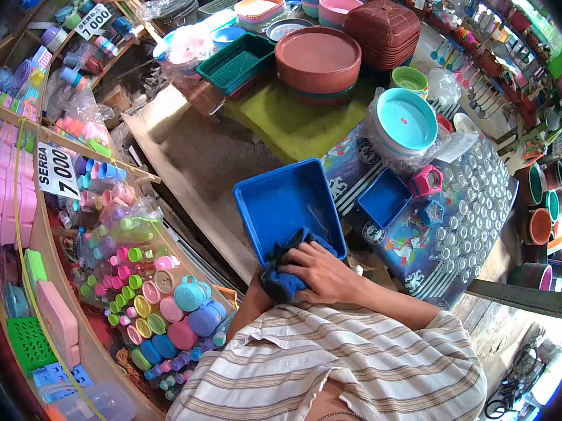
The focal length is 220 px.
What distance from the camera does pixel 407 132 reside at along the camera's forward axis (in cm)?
76.4

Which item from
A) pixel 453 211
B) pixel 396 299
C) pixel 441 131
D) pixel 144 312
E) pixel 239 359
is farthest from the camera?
pixel 453 211

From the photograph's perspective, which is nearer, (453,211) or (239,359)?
(239,359)

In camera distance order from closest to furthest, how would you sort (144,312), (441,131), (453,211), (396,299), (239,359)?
(239,359)
(396,299)
(144,312)
(441,131)
(453,211)

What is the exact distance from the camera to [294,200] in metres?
0.415

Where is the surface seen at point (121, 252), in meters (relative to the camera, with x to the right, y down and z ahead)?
(-0.633, 0.171, 0.682)

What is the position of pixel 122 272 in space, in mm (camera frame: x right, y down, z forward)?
(-630, 256, 672)

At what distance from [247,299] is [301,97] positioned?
99.4 centimetres

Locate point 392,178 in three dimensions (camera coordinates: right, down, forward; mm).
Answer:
(512, -141, 891)

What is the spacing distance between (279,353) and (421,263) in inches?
35.64

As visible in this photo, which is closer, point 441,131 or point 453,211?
point 441,131

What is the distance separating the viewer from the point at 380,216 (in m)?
0.868

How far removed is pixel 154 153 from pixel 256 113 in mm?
1012

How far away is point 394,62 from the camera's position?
33.00 inches

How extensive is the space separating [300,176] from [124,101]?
2666mm

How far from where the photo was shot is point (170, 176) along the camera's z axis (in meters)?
1.457

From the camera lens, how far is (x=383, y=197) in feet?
2.898

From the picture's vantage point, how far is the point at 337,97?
1.007 metres

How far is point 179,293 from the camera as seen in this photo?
2.195ft

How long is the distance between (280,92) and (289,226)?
2.999ft

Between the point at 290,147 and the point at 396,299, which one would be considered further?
the point at 290,147

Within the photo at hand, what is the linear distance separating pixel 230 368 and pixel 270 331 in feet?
0.403

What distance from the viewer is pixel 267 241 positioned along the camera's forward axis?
1.314 feet
